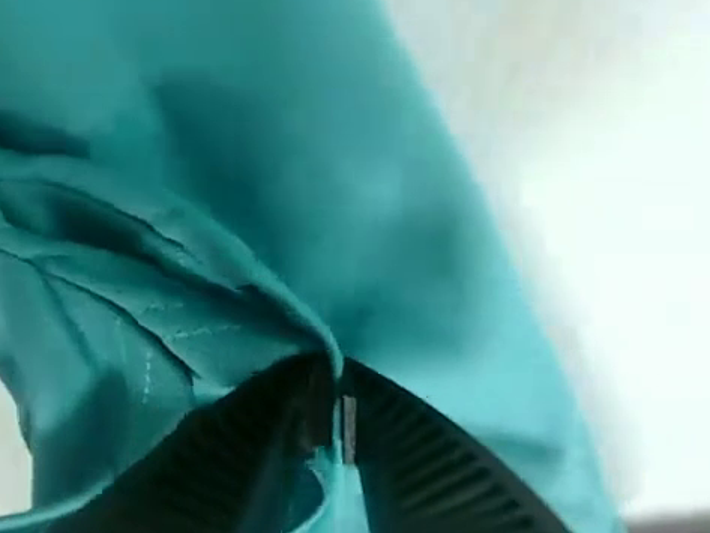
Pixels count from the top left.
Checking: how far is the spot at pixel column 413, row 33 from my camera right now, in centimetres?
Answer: The depth is 12.4 cm.
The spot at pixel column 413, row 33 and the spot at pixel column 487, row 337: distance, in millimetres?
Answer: 64 mm
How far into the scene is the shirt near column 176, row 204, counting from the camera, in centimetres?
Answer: Around 13.7 cm.
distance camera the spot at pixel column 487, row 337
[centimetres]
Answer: I'd say 14.5 cm.
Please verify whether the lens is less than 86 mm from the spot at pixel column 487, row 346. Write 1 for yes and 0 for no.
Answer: 0
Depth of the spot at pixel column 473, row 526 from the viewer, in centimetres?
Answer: Its depth is about 8.6 cm.
